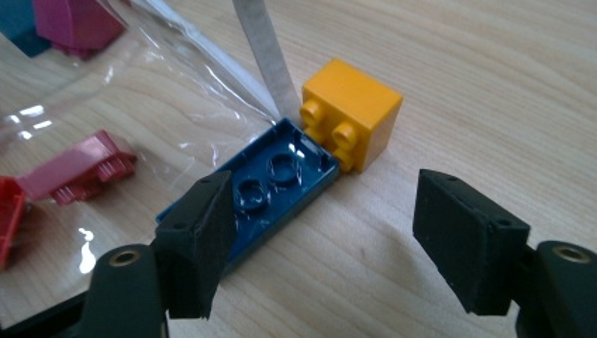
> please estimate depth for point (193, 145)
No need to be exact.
approximately 5 in
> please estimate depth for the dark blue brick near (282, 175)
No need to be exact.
approximately 5 in
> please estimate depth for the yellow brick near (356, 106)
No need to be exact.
approximately 4 in
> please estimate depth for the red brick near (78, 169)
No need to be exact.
approximately 4 in
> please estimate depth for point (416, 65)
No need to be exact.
approximately 6 in
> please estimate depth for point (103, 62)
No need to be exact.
approximately 7 in
